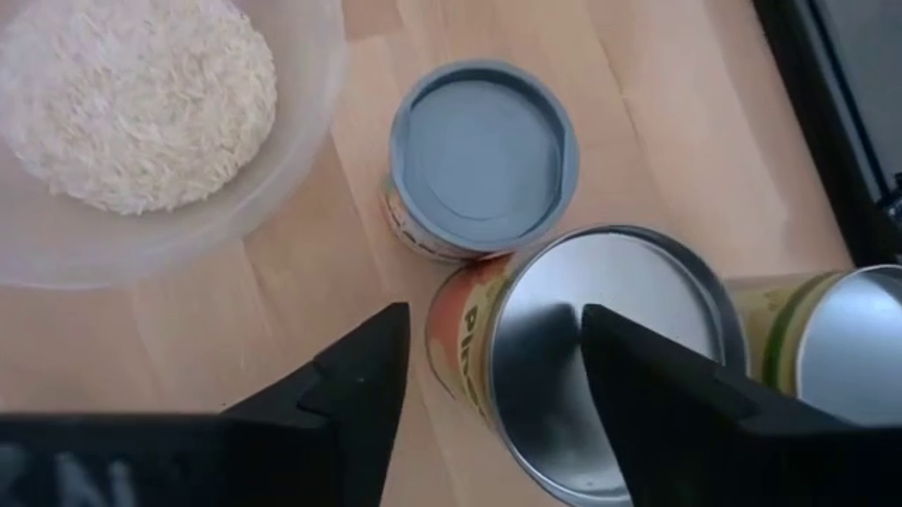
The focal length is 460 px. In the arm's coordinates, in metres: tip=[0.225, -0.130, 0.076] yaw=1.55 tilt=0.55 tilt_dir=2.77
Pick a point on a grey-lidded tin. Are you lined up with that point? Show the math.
Grey-lidded tin: at (482, 147)
Where the gripper would land: (494, 329)
Offset right in the picture: about 0.006 m (measured in the arm's xy plane; from this camera angle, the point appears left of the landing spot)
Offset up in the picture: about 0.057 m
Picture right, in the arm's axes = (cos(yaw), sin(yaw)) = (cos(1.55), sin(1.55)) = (0.021, 1.000)
Picture up, in the arm's axes = (-sin(yaw), cos(yaw)) = (-1.000, 0.021)
Move = offset right * picture right + offset up * picture up = 0.006 * (0.021, 1.000) + 0.057 * (-1.000, 0.021) = (-0.057, 0.007) m
Goal = tip + move = (0.225, -0.130) + (-0.057, 0.007) = (0.168, -0.123) m
Distance to move = sqrt((-0.057)^2 + 0.007^2) = 0.057 m
Lined up (within 0.02 m)? 0.057 >= 0.02, so no
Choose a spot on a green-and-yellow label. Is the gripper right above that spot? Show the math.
Green-and-yellow label: at (780, 327)
Where the gripper would land: (494, 329)
Offset right in the picture: about 0.083 m
Offset up in the picture: about 0.000 m
Picture right, in the arm's axes = (cos(yaw), sin(yaw)) = (cos(1.55), sin(1.55)) = (0.021, 1.000)
Picture up, in the arm's axes = (-sin(yaw), cos(yaw)) = (-1.000, 0.021)
Move = offset right * picture right + offset up * picture up = 0.083 * (0.021, 1.000) + 0.000 * (-1.000, 0.021) = (0.002, 0.083) m
Goal = tip + move = (0.225, -0.130) + (0.002, 0.083) = (0.227, -0.047) m
Distance to move = sqrt(0.002^2 + 0.083^2) = 0.083 m
Lined up (within 0.02 m)? 0.083 >= 0.02, so no
